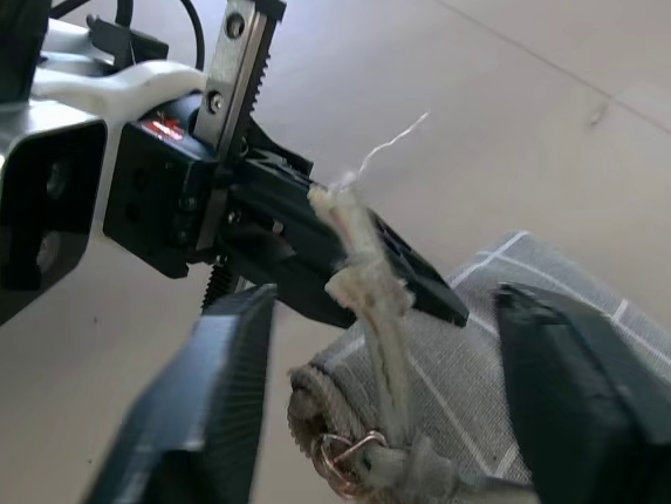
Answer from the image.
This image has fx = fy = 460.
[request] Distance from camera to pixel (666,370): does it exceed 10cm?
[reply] yes
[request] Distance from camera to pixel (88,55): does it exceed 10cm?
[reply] yes
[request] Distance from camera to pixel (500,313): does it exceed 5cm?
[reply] yes
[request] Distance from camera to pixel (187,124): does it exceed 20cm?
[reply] no
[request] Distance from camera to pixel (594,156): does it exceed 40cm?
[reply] no
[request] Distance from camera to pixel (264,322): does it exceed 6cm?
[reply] yes
